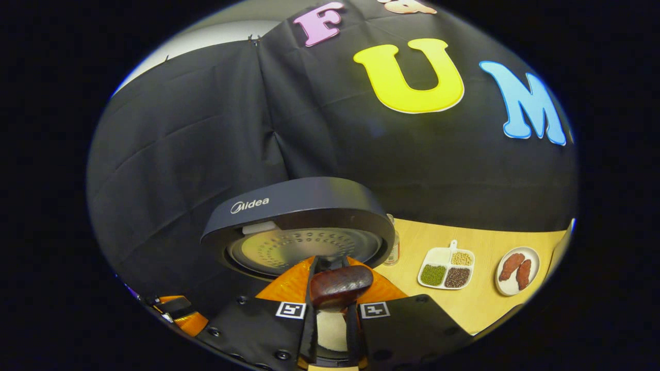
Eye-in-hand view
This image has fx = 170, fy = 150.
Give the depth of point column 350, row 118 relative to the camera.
542 mm.
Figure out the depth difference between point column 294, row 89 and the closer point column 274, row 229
527 mm.
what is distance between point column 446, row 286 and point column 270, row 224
445 mm.
